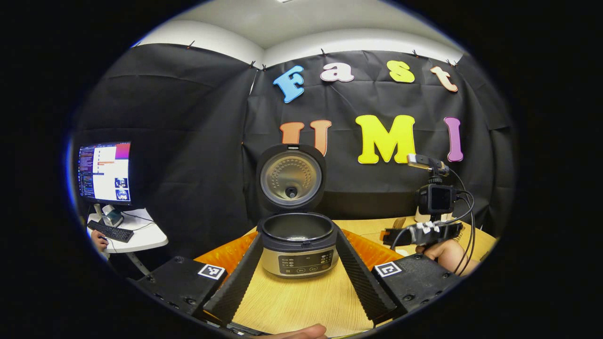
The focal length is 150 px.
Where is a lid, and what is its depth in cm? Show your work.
Position in the image: (292, 165)
Edge pixels: (257, 177), (324, 177)
Apparent size = 324 - 257 = 67 px
True size: about 20.6 cm
Distance from the camera = focal length * true size / apparent size = 150 * 20.6 / 67 = 46.1 cm
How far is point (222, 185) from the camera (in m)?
0.837
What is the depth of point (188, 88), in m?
0.567
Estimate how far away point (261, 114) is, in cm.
92.5
